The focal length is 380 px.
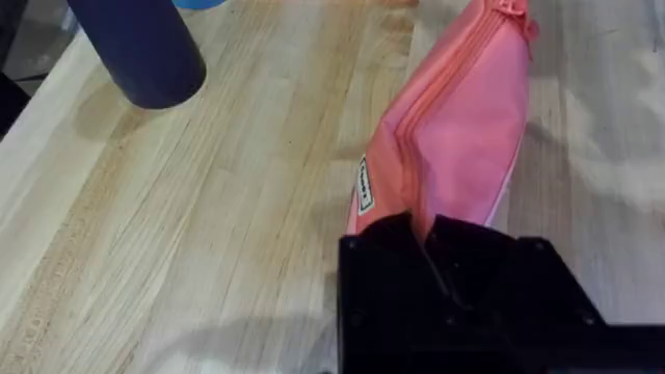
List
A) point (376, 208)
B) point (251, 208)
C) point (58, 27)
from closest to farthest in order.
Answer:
point (376, 208) → point (251, 208) → point (58, 27)

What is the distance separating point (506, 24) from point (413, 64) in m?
0.109

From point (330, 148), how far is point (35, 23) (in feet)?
5.681

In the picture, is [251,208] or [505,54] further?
[251,208]

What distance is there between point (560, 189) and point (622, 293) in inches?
3.14

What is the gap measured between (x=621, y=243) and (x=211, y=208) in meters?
0.296

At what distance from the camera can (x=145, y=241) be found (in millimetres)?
273

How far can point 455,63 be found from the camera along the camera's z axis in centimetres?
23.0

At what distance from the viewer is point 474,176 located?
0.753 feet

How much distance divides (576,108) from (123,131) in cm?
37.9

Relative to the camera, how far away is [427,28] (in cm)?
36.0

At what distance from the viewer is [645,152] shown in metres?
0.298

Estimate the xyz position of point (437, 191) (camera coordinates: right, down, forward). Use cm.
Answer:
(6.2, 0.1, 21.8)

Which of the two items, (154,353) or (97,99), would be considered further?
(97,99)

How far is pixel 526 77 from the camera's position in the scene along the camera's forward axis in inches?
9.88

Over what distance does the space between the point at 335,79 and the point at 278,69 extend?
0.052 metres

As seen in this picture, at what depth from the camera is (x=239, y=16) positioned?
14.62 inches

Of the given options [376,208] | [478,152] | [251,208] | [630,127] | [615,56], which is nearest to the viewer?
[376,208]

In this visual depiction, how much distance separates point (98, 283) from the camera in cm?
26.0

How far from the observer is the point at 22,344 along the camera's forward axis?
0.244m

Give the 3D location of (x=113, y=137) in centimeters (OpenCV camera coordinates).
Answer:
(-17.8, -4.4, 31.2)

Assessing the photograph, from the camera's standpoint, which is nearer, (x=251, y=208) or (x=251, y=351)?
(x=251, y=351)

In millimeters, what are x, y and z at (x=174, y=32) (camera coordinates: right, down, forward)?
(-120, -122, 291)
